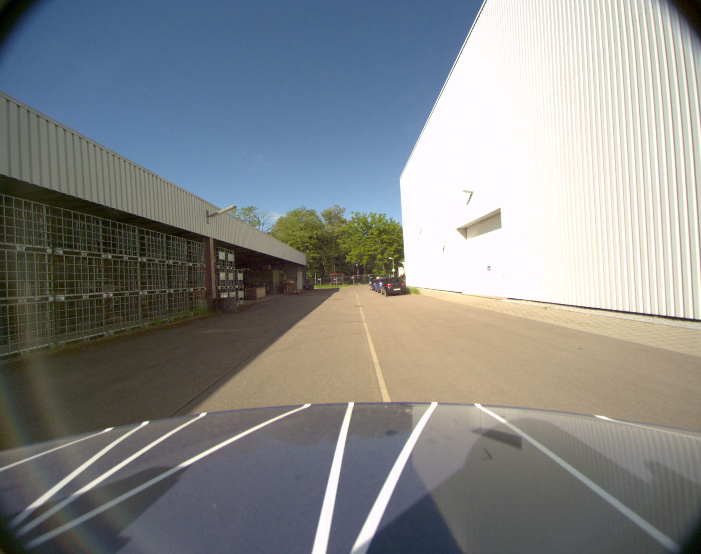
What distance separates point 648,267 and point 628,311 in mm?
1205

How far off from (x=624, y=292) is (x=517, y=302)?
431cm

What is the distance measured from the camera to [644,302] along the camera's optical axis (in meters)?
6.03

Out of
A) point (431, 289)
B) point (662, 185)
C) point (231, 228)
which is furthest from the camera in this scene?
point (431, 289)

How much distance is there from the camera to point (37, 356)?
5.83m

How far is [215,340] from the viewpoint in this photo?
7.20 meters

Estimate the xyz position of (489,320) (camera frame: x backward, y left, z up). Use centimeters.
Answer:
(-811, -455, -133)

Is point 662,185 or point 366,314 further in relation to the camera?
point 366,314

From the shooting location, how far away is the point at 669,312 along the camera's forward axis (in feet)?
18.3

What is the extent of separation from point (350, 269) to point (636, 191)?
55153 millimetres

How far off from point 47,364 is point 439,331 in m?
9.37

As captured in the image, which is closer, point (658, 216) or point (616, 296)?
point (658, 216)

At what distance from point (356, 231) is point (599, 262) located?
47.4 m

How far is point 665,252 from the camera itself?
18.2 feet

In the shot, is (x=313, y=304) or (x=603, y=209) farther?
(x=313, y=304)

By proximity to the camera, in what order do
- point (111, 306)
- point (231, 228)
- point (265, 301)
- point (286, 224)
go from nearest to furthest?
point (111, 306), point (231, 228), point (265, 301), point (286, 224)

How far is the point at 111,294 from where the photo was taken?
28.3 feet

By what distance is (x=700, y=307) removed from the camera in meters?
5.05

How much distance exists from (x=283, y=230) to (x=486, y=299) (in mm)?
48452

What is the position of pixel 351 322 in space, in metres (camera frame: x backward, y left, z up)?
(-9.74, 0.02, -1.68)

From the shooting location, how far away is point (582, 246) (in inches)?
297

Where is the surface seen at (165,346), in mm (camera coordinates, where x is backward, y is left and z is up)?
(-6732, 5084, -1819)

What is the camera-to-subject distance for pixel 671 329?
5.41 m
